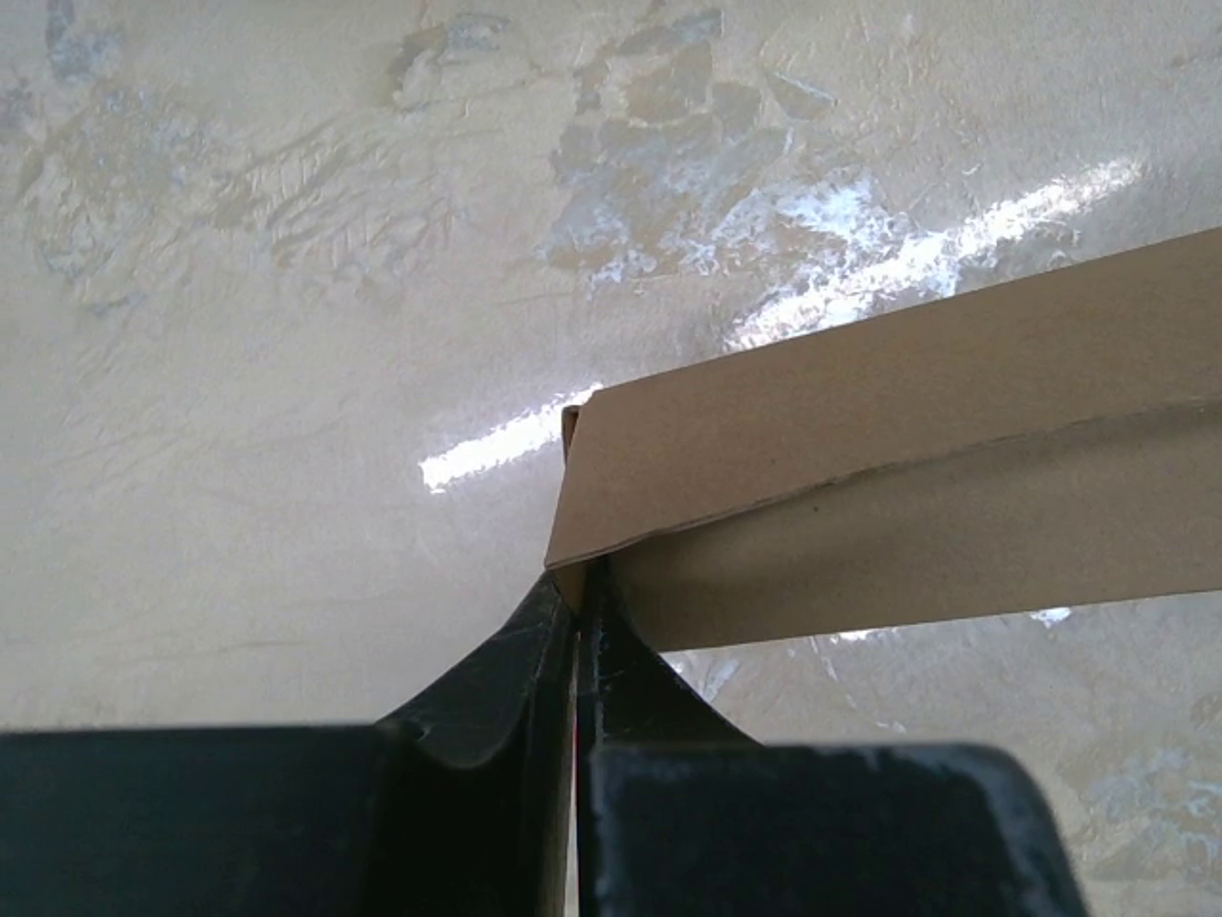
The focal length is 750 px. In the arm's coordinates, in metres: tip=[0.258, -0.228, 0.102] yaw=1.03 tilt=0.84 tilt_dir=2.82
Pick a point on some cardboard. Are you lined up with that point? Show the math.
Cardboard: pixel (804, 438)
Going straight down, the gripper lands at: (661, 535)
Offset right in the image: about 0.042 m
Offset up in the image: about 0.029 m
Image right, in the arm's axes = (cos(yaw), sin(yaw)) = (cos(1.03), sin(1.03)) = (0.515, 0.857)
Image up, in the arm's axes = (-sin(yaw), cos(yaw)) = (-0.857, 0.515)
Move = offset right * image right + offset up * image up = 0.042 * (0.515, 0.857) + 0.029 * (-0.857, 0.515) = (-0.003, 0.051) m
New position = tip + move = (0.258, -0.228) + (-0.003, 0.051) = (0.255, -0.177) m
Length of the move = sqrt((-0.003)^2 + 0.051^2) = 0.051 m
Lined up (within 0.02 m)? 0.051 >= 0.02, so no
